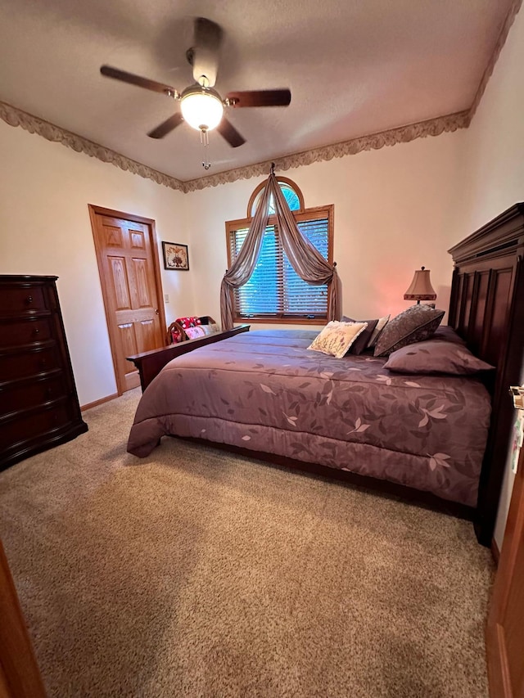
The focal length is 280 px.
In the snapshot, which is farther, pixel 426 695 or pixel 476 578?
pixel 476 578

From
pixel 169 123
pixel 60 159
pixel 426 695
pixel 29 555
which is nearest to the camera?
pixel 426 695

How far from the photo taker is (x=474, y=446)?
137 centimetres

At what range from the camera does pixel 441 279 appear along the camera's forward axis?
125 inches

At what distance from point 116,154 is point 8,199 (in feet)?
4.63

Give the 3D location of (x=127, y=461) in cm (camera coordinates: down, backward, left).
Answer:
(86, -217, 103)

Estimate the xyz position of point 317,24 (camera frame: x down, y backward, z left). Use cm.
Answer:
(-202, -177, -34)

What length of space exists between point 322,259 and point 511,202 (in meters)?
2.12

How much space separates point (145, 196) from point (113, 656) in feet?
14.1

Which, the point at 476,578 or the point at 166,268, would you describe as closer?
the point at 476,578

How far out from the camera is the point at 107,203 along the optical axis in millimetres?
3303

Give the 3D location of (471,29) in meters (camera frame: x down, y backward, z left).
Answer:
(-2.06, -1.83, -1.35)

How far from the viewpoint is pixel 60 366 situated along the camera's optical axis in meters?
2.49

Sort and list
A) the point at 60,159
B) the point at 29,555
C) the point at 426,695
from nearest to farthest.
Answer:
1. the point at 426,695
2. the point at 29,555
3. the point at 60,159

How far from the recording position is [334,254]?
143 inches

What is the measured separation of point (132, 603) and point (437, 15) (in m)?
3.55

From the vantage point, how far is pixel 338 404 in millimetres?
1636

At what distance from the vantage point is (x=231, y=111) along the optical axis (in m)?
2.60

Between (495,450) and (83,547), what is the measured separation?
2055 millimetres

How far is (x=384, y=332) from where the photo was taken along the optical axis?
2146mm

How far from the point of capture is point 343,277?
3.63 metres

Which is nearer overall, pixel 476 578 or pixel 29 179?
pixel 476 578

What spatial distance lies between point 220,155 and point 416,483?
3891 millimetres
